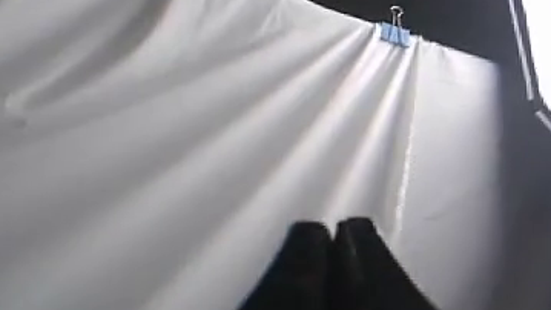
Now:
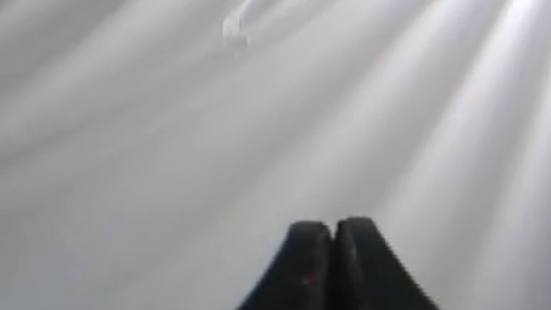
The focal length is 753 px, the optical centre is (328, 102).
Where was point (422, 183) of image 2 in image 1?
[179, 304]
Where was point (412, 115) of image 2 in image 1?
[184, 232]
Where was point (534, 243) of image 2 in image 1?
out of view
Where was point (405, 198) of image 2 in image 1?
out of view
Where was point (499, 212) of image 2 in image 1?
out of view
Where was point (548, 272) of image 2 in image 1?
out of view
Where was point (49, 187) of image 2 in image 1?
out of view
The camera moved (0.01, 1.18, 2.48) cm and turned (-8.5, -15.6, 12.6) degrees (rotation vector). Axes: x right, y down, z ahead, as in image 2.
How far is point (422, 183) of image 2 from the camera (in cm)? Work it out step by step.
Same point in image 1: (179, 304)
Lens distortion: small
With the camera's turn undone = (179, 304) rotated by (8.5, 15.6, -12.6) degrees = (420, 191)
Disparity in y = 191 - 183 = 8 px, too small to triangulate
Depth ≈ 100.9 cm
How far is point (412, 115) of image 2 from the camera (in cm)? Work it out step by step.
Same point in image 1: (184, 232)
Lens distortion: small
With the camera's turn undone = (184, 232) rotated by (8.5, 15.6, -12.6) degrees = (409, 124)
Disparity in y = 124 - 115 = 9 px, too small to triangulate
Depth ≈ 103.3 cm
